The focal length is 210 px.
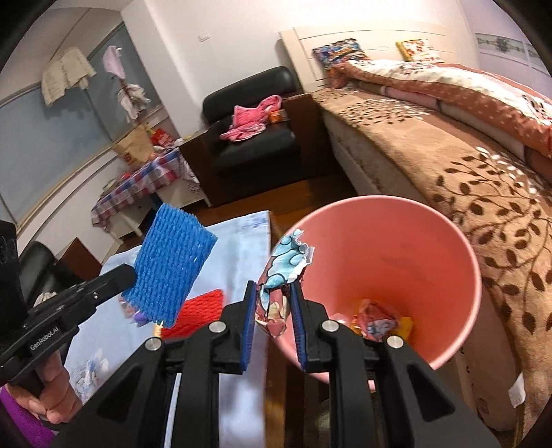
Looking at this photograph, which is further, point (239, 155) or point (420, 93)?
point (239, 155)

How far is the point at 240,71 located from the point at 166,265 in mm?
1917

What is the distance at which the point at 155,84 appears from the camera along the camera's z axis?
1.347 meters

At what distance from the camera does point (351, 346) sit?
0.215ft

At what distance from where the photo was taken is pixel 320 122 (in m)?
1.090

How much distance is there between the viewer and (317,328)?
0.262 ft

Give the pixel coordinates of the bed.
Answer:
[465,165]

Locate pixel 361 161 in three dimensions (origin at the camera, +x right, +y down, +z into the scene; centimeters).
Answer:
(30.8, -25.7, 67.8)

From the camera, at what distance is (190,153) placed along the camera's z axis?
1235 millimetres

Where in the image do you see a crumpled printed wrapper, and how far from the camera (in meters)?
(281, 275), 0.120 meters

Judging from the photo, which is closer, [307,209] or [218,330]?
[218,330]

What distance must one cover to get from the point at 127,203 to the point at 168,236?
1.825m

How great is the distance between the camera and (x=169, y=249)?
14.2 centimetres

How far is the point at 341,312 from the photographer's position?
352 mm

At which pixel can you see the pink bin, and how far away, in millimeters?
(396,248), 268 millimeters

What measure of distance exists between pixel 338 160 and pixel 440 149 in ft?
2.920

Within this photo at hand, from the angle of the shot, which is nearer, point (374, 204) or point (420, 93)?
point (374, 204)

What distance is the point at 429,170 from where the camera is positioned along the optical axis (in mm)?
284

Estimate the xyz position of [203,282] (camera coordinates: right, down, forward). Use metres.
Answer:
(-0.108, 0.072, 0.301)

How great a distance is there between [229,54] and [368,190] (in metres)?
1.665
